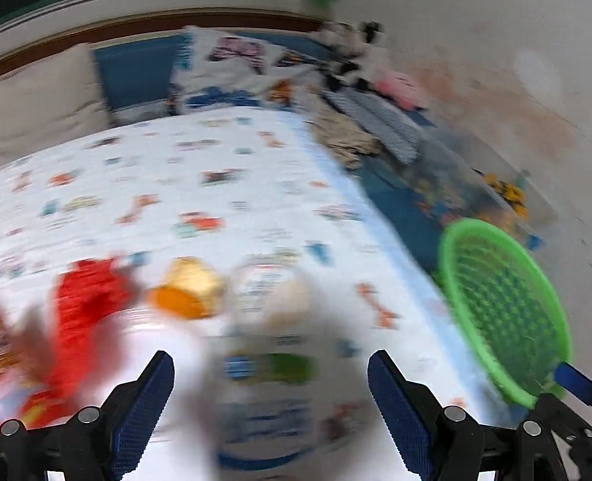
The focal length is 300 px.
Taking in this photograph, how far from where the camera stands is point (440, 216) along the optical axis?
2.694 feet

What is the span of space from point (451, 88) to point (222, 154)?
0.998 metres

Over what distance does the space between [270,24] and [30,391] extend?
64.22 inches

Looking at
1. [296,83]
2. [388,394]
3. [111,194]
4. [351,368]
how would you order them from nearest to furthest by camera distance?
[388,394]
[351,368]
[111,194]
[296,83]

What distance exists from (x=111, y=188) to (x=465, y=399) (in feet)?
1.407

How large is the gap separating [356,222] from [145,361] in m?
0.251

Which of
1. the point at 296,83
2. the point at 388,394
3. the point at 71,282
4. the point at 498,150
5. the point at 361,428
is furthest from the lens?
the point at 296,83

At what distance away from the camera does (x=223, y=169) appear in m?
0.358

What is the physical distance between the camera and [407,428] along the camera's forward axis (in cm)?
7.1

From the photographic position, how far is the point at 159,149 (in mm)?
371

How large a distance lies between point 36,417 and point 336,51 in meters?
1.466

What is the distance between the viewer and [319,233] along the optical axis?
30.8cm

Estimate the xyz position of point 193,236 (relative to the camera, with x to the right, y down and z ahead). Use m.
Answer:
(-0.097, -0.005, 0.275)

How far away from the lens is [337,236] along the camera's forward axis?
1.017 ft

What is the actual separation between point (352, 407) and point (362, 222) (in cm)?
20.0

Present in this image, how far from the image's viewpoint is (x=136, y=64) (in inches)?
33.64

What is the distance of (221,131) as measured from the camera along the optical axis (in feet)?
1.401

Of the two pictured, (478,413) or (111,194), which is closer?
(478,413)

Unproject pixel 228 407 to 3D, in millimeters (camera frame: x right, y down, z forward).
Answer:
(-35, 90, 141)

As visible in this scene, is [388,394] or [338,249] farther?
[338,249]

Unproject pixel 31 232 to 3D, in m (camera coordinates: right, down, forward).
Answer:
(-0.288, -0.019, 0.237)

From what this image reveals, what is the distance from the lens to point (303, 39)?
1.124 m
